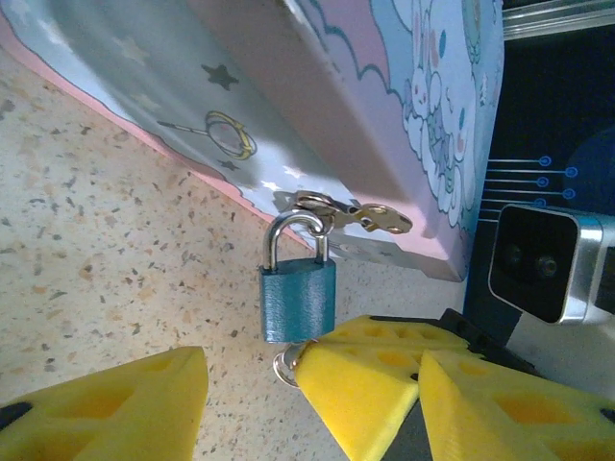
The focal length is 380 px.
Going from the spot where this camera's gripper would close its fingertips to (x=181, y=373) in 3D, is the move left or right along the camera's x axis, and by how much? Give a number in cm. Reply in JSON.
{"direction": "left", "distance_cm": 2.7}

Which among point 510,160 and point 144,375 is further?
point 510,160

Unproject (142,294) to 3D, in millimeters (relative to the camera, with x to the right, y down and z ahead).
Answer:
(-51, 20, 116)

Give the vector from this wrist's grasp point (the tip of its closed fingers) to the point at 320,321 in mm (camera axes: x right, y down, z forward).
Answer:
(3, -5, 29)

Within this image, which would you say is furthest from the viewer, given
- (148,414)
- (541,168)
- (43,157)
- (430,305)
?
(541,168)

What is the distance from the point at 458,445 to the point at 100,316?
0.096 m

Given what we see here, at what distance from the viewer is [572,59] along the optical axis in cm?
63.9

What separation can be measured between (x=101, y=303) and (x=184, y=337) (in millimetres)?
35

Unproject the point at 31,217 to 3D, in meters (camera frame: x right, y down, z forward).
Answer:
(-0.066, -0.003, 0.089)

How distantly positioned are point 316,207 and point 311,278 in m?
0.022

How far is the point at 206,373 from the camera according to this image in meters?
0.094

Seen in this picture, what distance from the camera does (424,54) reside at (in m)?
0.088

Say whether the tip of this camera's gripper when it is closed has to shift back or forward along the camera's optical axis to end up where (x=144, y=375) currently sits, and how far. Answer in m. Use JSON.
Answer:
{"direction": "back", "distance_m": 0.019}

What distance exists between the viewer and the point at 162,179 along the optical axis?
0.118 metres

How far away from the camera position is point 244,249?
15.4 centimetres

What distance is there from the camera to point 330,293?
0.123m

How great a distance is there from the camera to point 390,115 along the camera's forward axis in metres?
0.076

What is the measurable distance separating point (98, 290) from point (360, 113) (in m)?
0.087

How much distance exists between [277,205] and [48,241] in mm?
68

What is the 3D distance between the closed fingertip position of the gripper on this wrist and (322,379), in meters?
0.034

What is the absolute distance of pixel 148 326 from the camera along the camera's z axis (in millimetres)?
119

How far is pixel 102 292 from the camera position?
0.105m

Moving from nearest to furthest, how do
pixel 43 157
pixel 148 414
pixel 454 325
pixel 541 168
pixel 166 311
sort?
pixel 148 414 < pixel 43 157 < pixel 166 311 < pixel 454 325 < pixel 541 168

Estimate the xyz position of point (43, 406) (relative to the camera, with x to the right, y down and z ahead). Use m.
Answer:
(-0.045, 0.030, 0.063)

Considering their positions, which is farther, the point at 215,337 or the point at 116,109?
the point at 215,337

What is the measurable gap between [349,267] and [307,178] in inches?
5.74

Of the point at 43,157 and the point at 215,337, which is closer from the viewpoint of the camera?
the point at 43,157
